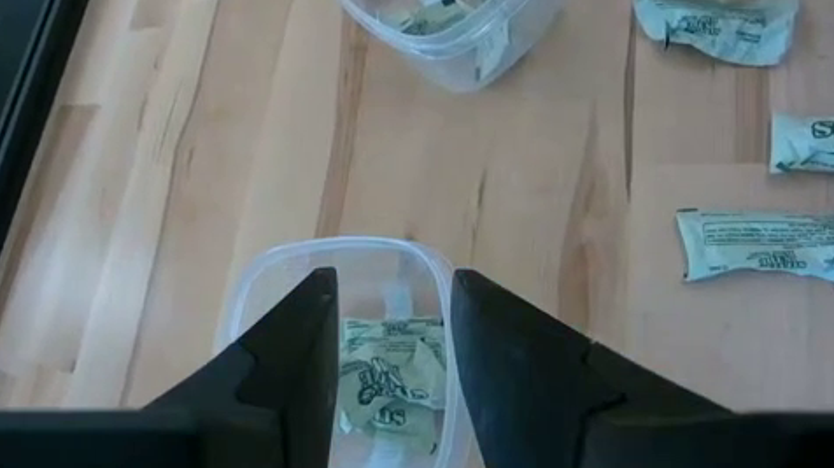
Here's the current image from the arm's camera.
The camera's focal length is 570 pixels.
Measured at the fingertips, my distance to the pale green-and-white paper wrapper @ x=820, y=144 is one hundred sixty-one millimetres.
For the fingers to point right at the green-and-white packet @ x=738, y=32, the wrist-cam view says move up.
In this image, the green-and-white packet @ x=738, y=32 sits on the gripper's right.
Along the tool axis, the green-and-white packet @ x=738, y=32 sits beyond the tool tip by one hundred fifteen millimetres.
